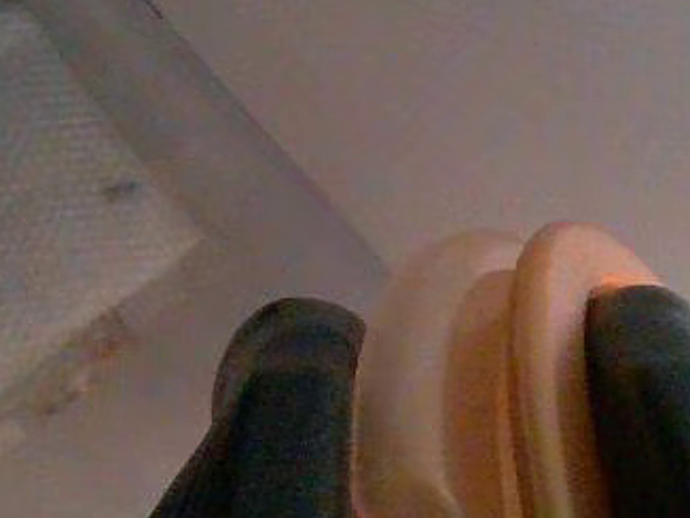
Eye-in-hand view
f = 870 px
The z-distance from the camera to the spot at pixel x=650, y=474 is 64 millimetres.
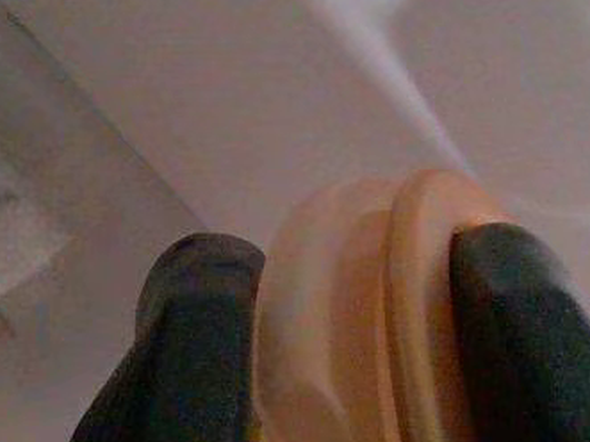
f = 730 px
The z-distance from the camera to the spot at pixel x=278, y=328 is 75 millimetres.
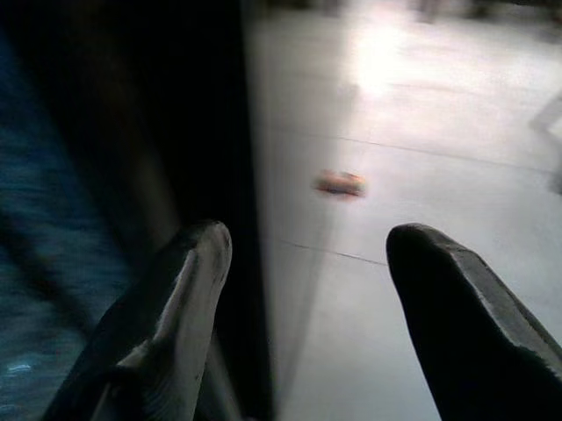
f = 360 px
The z-distance from the camera to the spot at pixel x=198, y=288 is 73 millimetres.
